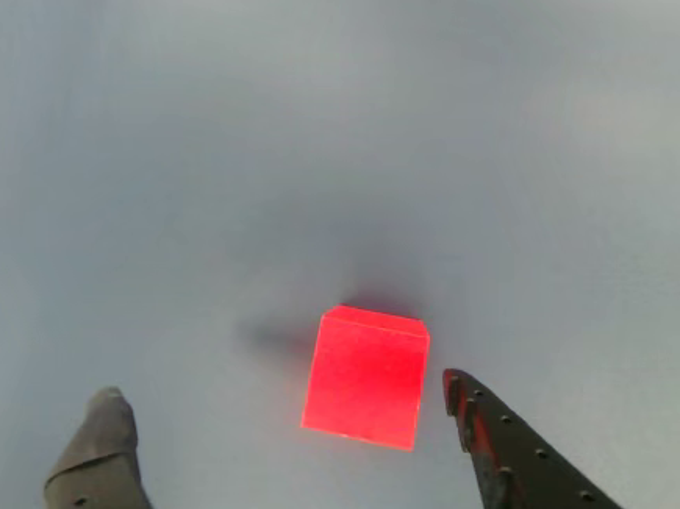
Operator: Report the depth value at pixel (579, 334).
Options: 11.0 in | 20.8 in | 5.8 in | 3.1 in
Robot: 5.8 in
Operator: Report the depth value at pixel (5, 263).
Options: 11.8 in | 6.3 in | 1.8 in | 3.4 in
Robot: 6.3 in
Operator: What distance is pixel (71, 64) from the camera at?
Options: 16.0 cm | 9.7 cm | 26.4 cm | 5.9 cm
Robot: 16.0 cm
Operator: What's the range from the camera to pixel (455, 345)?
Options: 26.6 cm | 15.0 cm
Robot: 15.0 cm
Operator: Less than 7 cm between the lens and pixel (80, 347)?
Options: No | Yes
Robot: No
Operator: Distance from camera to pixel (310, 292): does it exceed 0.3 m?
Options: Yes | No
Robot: No
